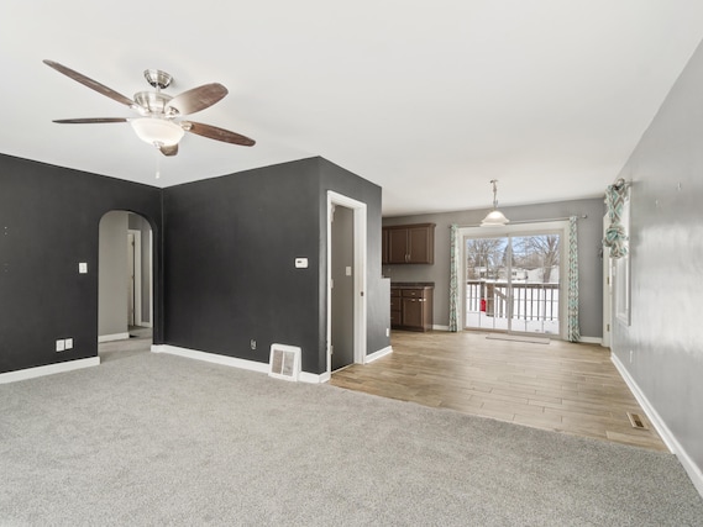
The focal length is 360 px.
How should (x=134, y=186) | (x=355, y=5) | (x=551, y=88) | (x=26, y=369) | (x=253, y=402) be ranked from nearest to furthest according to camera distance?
1. (x=355, y=5)
2. (x=551, y=88)
3. (x=253, y=402)
4. (x=26, y=369)
5. (x=134, y=186)

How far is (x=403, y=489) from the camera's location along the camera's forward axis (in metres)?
2.02

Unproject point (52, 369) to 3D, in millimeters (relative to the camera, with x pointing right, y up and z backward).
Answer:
(-3504, -1244, -4199)

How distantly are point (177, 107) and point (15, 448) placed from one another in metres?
2.51

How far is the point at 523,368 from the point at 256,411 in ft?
11.1

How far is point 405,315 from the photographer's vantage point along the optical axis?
24.8 ft

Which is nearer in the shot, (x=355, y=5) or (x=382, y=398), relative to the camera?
(x=355, y=5)

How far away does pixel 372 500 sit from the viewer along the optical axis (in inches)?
75.7

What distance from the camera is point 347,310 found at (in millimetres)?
4785

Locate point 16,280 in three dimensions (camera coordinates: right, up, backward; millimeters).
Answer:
(-3718, -192, -3973)

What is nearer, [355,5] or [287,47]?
[355,5]

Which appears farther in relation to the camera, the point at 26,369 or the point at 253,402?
the point at 26,369

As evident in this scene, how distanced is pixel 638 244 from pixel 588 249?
3270 mm

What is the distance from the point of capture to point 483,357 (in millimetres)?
5196

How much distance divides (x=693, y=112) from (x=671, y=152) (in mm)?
452

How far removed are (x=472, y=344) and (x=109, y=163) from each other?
18.9 ft

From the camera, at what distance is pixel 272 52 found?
209cm

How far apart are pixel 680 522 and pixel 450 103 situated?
278 cm

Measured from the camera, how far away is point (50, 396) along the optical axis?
340 cm

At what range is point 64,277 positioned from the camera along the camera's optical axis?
4.36 meters

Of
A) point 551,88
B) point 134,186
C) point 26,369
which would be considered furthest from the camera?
point 134,186

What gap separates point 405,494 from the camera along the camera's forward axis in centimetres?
197

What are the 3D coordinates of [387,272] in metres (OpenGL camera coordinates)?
(0.83, -0.20, -8.41)
